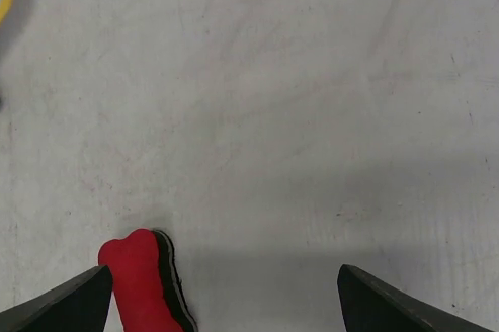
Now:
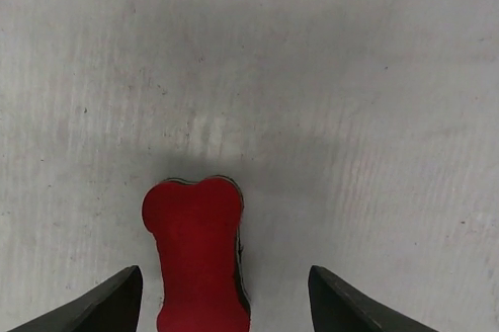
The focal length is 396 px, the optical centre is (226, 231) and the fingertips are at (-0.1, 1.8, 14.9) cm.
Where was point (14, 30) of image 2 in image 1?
[29, 178]
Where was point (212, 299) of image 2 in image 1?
[153, 319]
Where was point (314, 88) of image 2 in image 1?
[198, 154]
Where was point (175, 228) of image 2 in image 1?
[119, 270]
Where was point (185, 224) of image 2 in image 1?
[124, 265]
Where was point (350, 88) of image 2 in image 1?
[221, 146]
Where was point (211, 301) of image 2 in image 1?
[153, 321]
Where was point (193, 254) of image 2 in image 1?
[134, 287]
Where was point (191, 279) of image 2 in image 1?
[137, 307]
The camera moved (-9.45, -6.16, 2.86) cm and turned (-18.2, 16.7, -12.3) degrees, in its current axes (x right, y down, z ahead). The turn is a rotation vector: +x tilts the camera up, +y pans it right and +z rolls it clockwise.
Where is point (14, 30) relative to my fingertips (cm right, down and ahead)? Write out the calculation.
In image 1: (29, 178)
Lens distortion: small
With the camera's turn undone = (29, 178) rotated by (18.2, -16.7, 12.3) degrees = (-149, -68)
Disparity in x = -149 − 14 = -163 px
Pixels from centre = -149 − 226 = -375 px
Depth = (focal length × move right − pixels from centre × move ahead) ÷ disparity = (396 × (-9.45) − (-375) × 2.86) ÷ (-163) = (-3742.2 − (-1072.5)) ÷ (-163) = -2669.7 ÷ (-163) = 16.4 cm
Right of the camera = (x − centre x) × depth ÷ focal length = (14 − 226) × 16.4 ÷ 396 = -8.8 cm
Down from the camera = (y − centre y) × depth ÷ focal length = (30 − 231) × 16.4 ÷ 396 = -8.3 cm
Offset = (right, down, depth) − fingertips = (-8.8, -8.3, 16.4) − (-0.1, 1.8, 14.9) = (-8.7, -10.1, 1.5) cm
Would the fingertips close on that exact spot? no
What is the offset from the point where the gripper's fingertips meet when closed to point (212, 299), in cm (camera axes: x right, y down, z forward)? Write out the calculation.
In image 1: (153, 319)
Lens distortion: small
With the camera's turn undone = (153, 319) rotated by (18.2, -16.7, 12.3) degrees = (20, 162)
Disparity in x = 20 − 212 = -192 px
Pixels from centre = 20 − 226 = -206 px
Depth = (focal length × move right − pixels from centre × move ahead) ÷ disparity = (396 × (-9.45) − (-206) × 2.86) ÷ (-192) = (-3742.2 − (-589.16)) ÷ (-192) = -3153.04 ÷ (-192) = 16.4 cm
Right of the camera = (x − centre x) × depth ÷ focal length = (212 − 226) × 16.4 ÷ 396 = -0.6 cm
Down from the camera = (y − centre y) × depth ÷ focal length = (299 − 231) × 16.4 ÷ 396 = 2.8 cm
Offset = (right, down, depth) − fingertips = (-0.6, 2.8, 16.4) − (-0.1, 1.8, 14.9) = (-0.5, 1.0, 1.5) cm
Would the fingertips close on that exact spot? maybe
